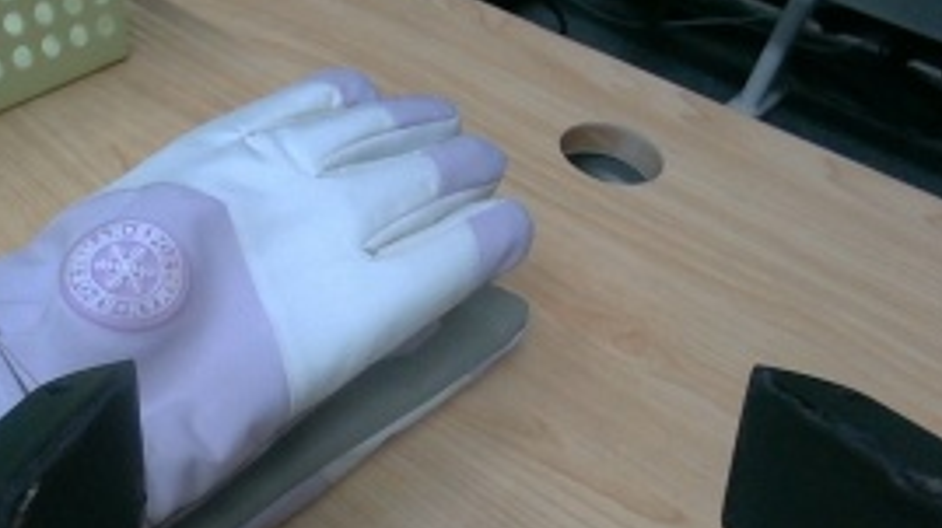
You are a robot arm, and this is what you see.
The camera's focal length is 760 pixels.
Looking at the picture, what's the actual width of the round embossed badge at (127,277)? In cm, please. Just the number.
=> 2.8
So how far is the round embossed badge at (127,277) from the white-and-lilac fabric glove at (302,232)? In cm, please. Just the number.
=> 4.7
